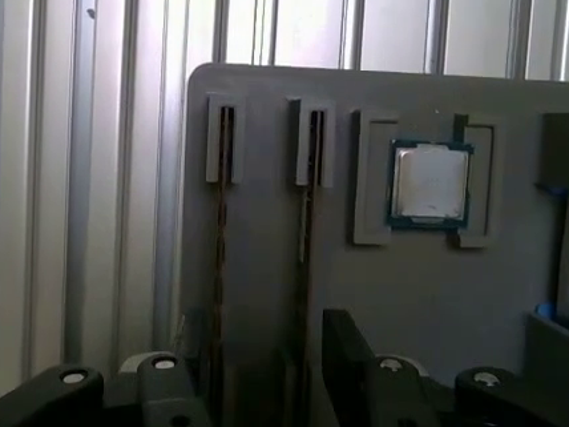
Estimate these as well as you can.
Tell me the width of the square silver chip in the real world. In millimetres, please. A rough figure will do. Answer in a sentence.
The real-world width of the square silver chip is close to 33 millimetres.
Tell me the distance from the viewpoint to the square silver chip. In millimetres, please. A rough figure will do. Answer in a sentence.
The distance between the lens and the square silver chip is 221 millimetres.
